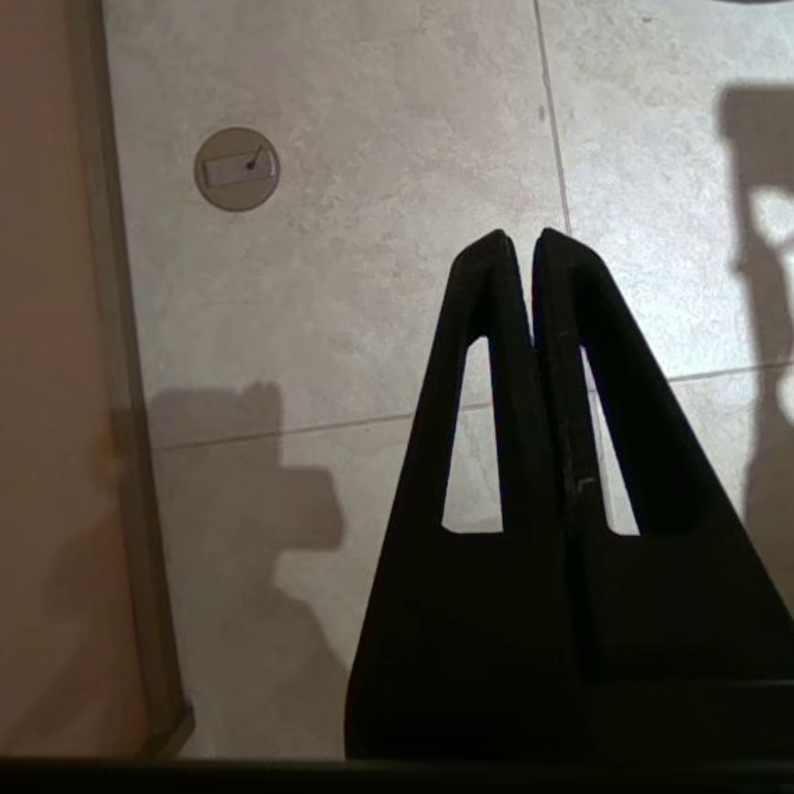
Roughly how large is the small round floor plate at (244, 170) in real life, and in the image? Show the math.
True size ~ 5.8 cm
Opposite edges: (194, 170), (279, 170)
Size in pixels = 279 - 194 = 85 px
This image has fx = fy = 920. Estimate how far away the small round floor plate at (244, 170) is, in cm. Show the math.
Distance = focal length * true size / size in pixels = 920 * 5.8 / 85 = 62.8 cm
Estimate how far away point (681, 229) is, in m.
0.63
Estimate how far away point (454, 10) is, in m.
0.64
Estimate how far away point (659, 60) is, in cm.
64.1
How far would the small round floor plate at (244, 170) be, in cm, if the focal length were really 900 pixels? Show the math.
Distance = focal length * true size / size in pixels = 900 * 5.8 / 85 = 61.4 cm
